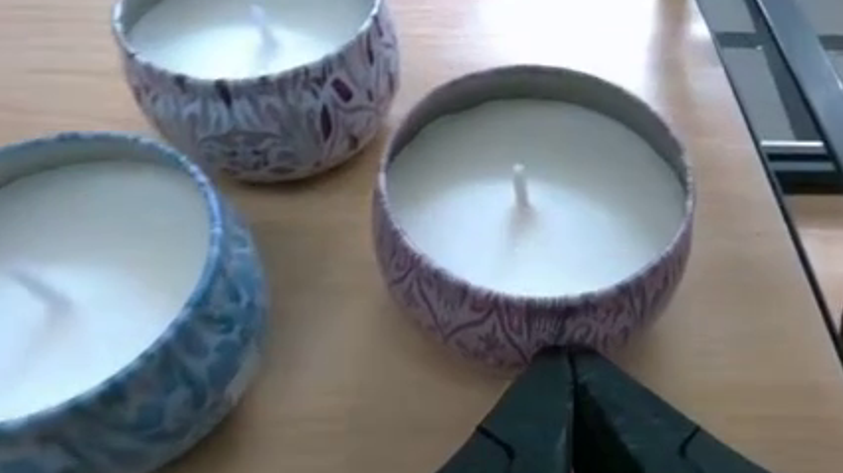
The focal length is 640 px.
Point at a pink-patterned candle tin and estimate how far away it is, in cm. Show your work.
Location: (250, 16)
Edge pixels: (134, 91), (389, 20)
Size in the image = √((389 − 134)² + (91 − 20)²) = 265 px
Physical size ≈ 5.5 cm
Distance from the camera = focal length × physical size ÷ size in the image = 640 × 5.5 ÷ 265 = 13.3 cm
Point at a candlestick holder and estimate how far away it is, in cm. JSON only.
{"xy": [495, 327], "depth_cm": 10.8}
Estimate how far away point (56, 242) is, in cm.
10.7
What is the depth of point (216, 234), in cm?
10.2
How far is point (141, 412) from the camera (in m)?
0.093
